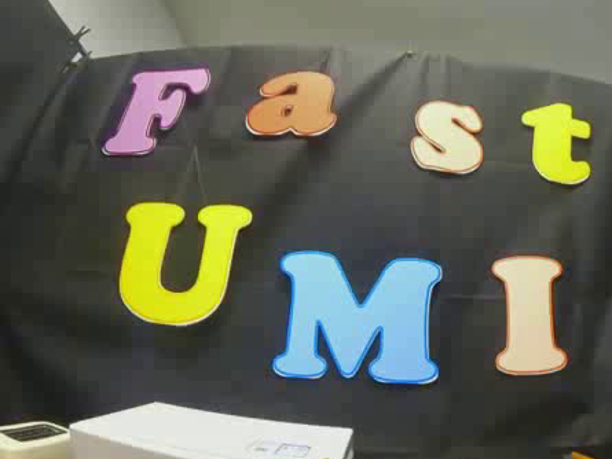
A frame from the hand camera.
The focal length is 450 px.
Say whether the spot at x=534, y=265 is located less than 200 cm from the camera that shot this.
Yes.

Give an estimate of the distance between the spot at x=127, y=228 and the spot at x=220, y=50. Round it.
Roughly 65 cm in a straight line.

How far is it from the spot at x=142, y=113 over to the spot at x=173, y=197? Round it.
Somewhere around 34 cm.

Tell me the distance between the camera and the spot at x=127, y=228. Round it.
104 cm.

